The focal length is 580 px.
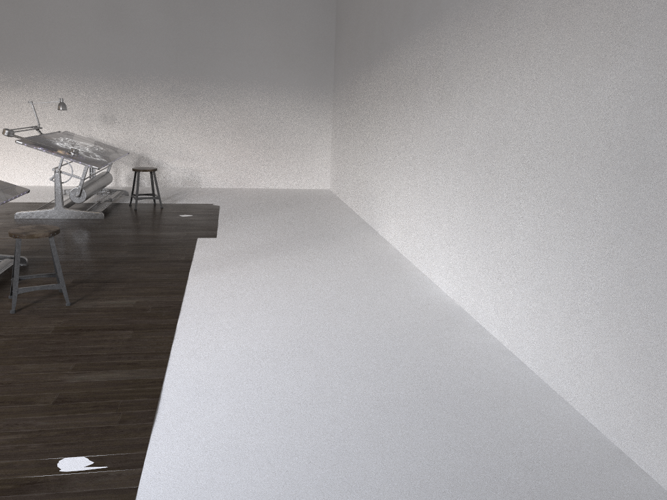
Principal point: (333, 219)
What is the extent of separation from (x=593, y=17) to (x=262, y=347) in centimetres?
249

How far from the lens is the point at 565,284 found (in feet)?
9.66

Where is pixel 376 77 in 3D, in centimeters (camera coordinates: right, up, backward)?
(50, 168, -678)

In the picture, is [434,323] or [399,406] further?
[434,323]

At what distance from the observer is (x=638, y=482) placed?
2.30m

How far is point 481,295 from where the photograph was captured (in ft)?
12.9

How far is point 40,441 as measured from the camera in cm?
243

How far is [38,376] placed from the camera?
9.76 feet

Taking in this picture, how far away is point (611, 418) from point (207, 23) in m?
8.26

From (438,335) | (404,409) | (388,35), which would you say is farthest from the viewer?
(388,35)

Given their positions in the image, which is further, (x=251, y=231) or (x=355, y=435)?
(x=251, y=231)

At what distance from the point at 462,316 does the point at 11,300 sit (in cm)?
317

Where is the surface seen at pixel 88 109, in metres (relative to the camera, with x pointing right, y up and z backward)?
(-3.83, 1.73, -9.01)

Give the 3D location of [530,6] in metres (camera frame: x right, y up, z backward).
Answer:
(1.13, 1.22, -3.30)

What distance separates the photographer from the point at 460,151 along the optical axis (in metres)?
4.29

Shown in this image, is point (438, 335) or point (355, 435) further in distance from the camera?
point (438, 335)

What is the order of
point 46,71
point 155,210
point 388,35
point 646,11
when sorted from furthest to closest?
point 46,71 → point 155,210 → point 388,35 → point 646,11

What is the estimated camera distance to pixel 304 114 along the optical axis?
31.5ft

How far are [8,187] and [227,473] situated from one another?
3.57m

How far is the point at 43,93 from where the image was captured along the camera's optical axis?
8.86 m

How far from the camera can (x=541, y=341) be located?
317 cm

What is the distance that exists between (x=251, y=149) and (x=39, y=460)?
7.58 metres

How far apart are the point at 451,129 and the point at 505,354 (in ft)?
5.99
